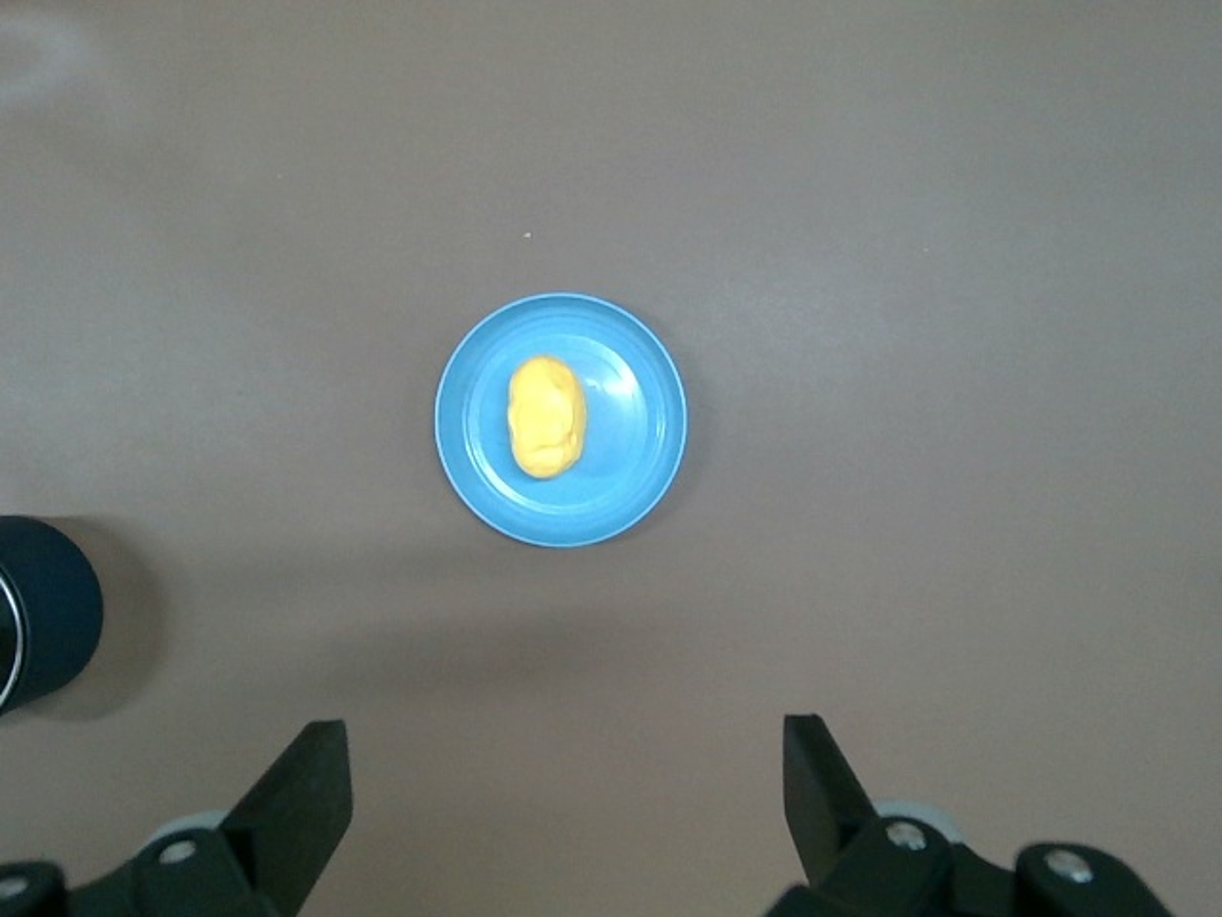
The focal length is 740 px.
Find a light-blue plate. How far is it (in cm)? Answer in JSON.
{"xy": [625, 469], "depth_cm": 59.1}
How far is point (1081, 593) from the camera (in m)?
0.58
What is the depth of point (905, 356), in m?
0.58
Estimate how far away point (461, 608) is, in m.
0.61
